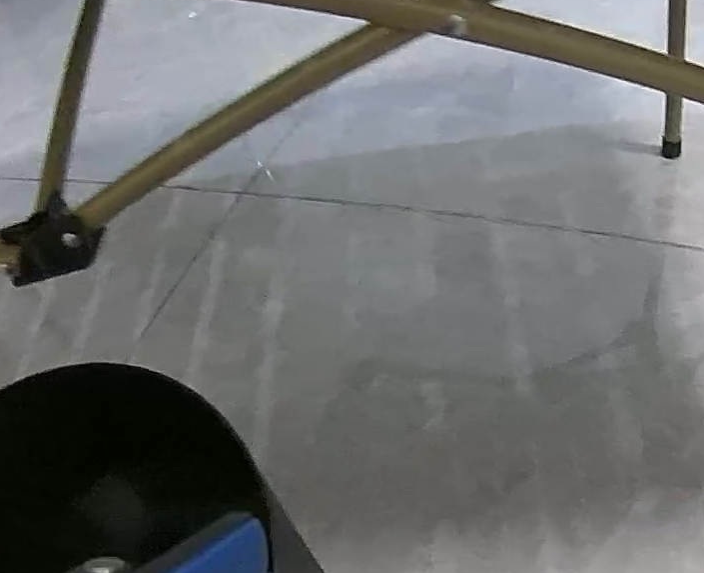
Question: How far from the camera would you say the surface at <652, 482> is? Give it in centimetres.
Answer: 50.5 cm

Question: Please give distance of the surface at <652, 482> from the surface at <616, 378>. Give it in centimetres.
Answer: 10.2 cm

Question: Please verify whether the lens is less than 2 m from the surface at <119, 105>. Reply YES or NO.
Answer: YES

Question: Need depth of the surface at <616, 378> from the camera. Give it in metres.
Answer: 0.578 m

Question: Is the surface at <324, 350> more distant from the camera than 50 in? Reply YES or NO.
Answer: NO

